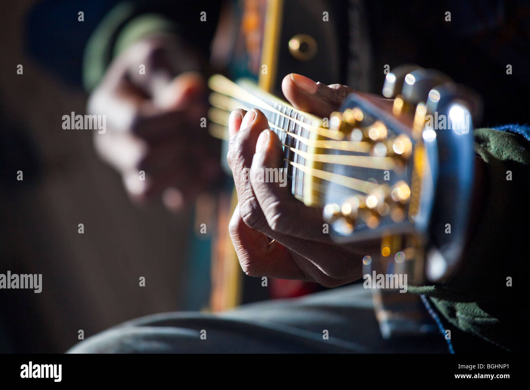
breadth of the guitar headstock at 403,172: 9.3 centimeters.
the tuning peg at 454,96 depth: 30.8 centimeters.
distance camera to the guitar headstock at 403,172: 30.8 centimeters.
